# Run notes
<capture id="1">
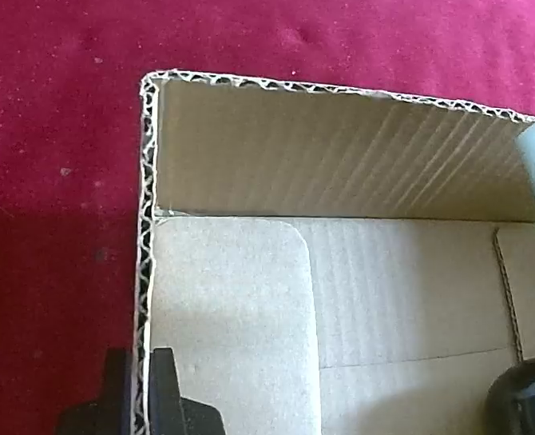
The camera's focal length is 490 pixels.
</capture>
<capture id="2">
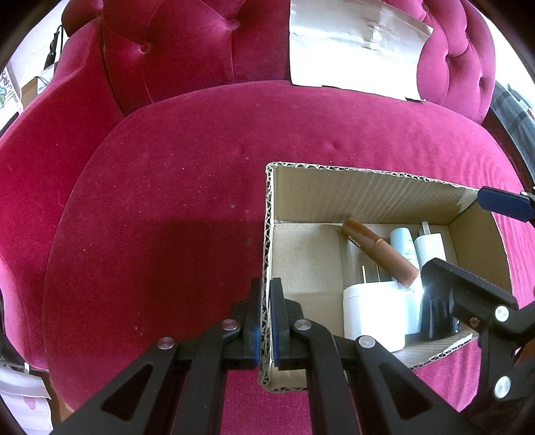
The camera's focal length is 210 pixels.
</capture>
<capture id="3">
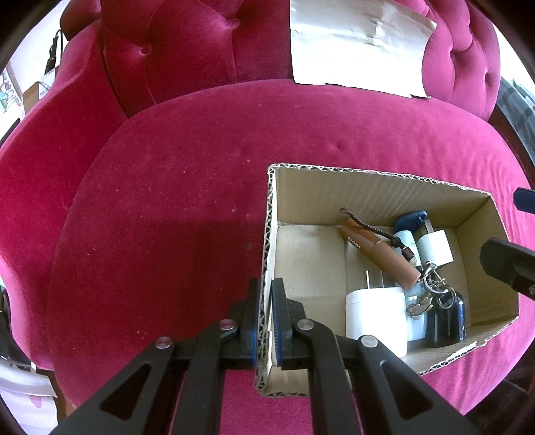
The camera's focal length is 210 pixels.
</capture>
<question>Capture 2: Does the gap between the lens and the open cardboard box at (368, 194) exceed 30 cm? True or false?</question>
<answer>False</answer>
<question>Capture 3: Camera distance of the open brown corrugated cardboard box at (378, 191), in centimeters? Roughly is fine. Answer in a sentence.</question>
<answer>The distance from the camera to the open brown corrugated cardboard box at (378, 191) is 14 cm.</answer>
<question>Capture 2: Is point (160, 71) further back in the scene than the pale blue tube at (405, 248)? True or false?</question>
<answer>True</answer>
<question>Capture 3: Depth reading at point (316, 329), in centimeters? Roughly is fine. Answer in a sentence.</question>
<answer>From the lens, point (316, 329) is about 7 cm away.</answer>
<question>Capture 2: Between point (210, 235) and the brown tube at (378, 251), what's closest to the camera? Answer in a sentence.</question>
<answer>Checking point (210, 235) against the brown tube at (378, 251), the one with less depth is the brown tube at (378, 251).</answer>
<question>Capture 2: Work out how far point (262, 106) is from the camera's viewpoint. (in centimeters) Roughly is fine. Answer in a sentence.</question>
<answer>The camera sees point (262, 106) at a depth of 34 cm.</answer>
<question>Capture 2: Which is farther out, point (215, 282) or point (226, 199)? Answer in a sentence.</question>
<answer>Comparing point (215, 282) with point (226, 199), the object at greater depth is point (226, 199).</answer>
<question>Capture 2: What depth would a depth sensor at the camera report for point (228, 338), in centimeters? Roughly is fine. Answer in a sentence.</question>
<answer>The distance between the camera and point (228, 338) comes out to 7 cm.</answer>
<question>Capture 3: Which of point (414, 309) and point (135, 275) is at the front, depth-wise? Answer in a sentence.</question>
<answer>For point (414, 309) versus point (135, 275), closer to the camera is point (414, 309).</answer>
